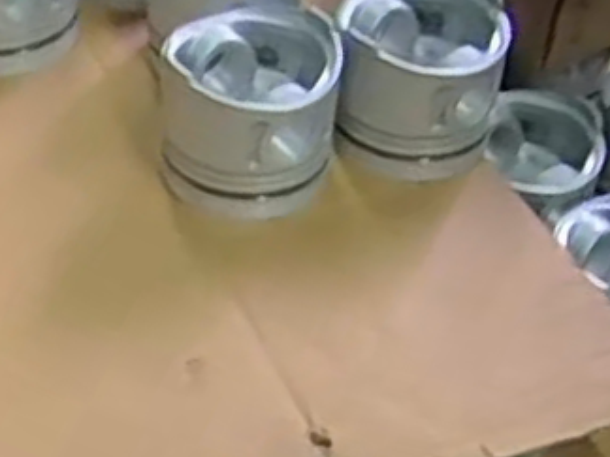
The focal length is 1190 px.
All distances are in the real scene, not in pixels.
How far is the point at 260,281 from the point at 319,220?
6.4 cm

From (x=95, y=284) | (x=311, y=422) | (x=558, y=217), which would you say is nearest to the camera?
(x=311, y=422)

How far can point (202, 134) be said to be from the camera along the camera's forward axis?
0.67 meters

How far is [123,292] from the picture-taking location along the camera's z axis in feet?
2.16

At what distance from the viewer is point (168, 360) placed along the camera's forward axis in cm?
62.3

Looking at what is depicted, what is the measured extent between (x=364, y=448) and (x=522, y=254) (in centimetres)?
18.0

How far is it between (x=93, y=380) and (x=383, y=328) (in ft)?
0.53

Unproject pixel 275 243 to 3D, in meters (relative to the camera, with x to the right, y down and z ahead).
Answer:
(-0.017, 0.009, 0.701)

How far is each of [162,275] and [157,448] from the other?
125 millimetres

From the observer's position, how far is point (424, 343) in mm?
656

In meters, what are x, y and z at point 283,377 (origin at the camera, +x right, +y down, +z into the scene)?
(-0.011, 0.077, 0.621)

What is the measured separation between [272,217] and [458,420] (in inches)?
6.71

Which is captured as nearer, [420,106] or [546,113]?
[420,106]

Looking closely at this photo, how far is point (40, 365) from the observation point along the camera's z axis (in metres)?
0.62

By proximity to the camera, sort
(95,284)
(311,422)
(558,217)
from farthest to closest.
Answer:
(558,217) → (95,284) → (311,422)

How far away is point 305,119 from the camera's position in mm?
675

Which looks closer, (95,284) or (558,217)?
(95,284)

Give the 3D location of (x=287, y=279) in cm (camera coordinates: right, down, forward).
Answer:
(-1.0, 2.9, 68.2)

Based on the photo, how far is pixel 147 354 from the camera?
0.63 meters

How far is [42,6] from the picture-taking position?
78.7 cm

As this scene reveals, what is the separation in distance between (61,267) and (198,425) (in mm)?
145

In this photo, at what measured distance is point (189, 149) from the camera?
677 millimetres

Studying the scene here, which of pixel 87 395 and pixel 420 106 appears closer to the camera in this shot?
pixel 87 395
